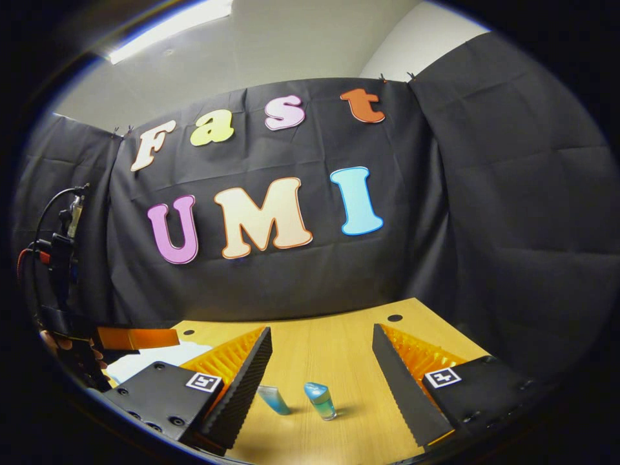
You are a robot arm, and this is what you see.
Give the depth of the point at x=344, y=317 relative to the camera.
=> 73.9 cm
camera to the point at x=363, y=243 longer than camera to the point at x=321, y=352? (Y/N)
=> Y
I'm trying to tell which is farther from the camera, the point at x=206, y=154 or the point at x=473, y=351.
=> The point at x=206, y=154
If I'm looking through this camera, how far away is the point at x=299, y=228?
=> 79.8 cm
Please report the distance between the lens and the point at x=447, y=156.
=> 76.0 cm
